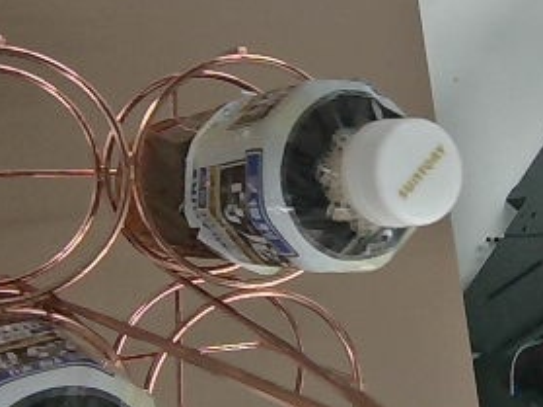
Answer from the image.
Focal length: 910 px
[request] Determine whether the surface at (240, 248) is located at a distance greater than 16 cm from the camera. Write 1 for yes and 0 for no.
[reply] 1
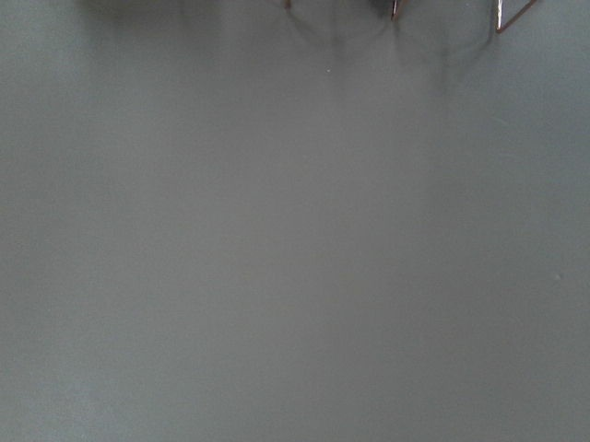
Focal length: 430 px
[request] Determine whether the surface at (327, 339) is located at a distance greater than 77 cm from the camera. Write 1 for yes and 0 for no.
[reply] 0
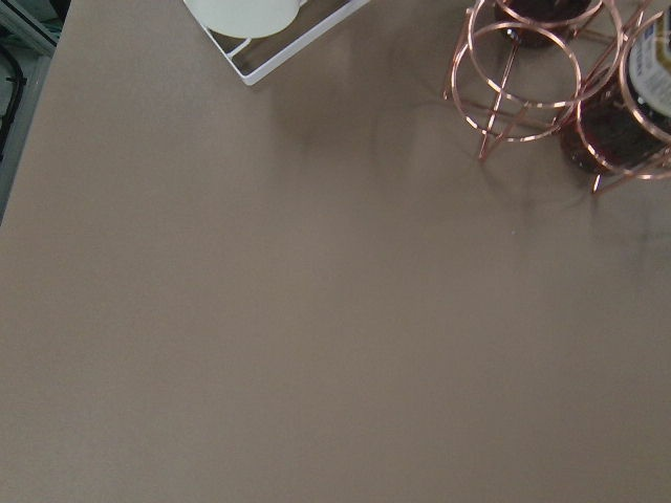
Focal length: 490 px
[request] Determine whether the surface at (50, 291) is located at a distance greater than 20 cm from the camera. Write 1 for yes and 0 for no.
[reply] 1
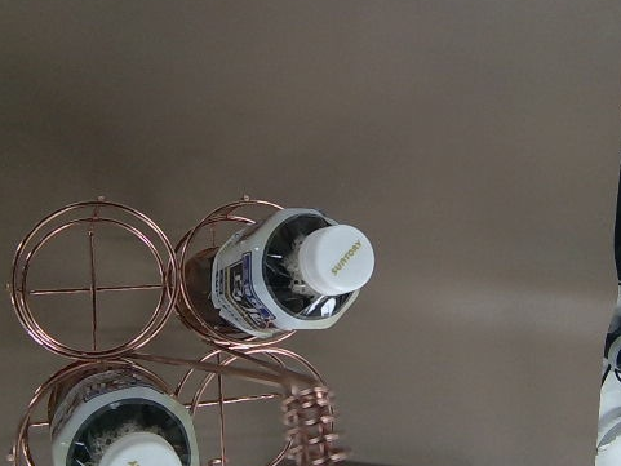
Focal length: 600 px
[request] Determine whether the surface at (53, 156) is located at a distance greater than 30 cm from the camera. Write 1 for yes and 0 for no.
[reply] 1
